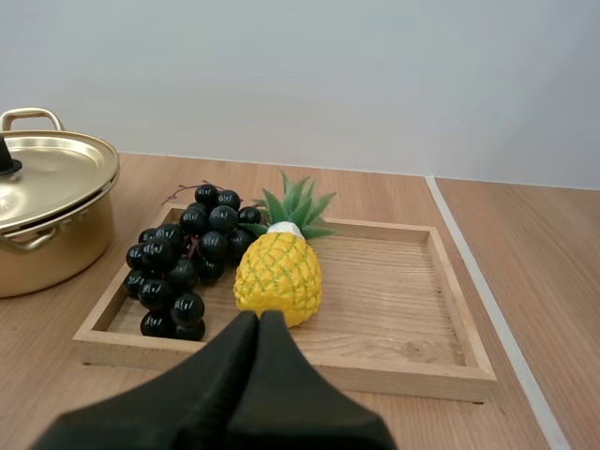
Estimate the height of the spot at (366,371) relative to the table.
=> Approximately 2.2 centimeters.
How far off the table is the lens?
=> Approximately 21.9 centimeters.
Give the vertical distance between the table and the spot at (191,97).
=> Approximately 8.0 centimeters.
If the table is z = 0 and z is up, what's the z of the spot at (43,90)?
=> Approximately 7.6 centimeters.
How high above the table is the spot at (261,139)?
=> Approximately 3.3 centimeters.
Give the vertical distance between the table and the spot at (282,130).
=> Approximately 4.8 centimeters.
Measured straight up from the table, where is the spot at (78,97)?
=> Approximately 7.1 centimeters.
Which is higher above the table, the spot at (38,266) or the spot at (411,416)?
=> The spot at (38,266).
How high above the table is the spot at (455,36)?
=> Approximately 16.7 centimeters.
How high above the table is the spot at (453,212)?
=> Approximately 0.0 centimeters.
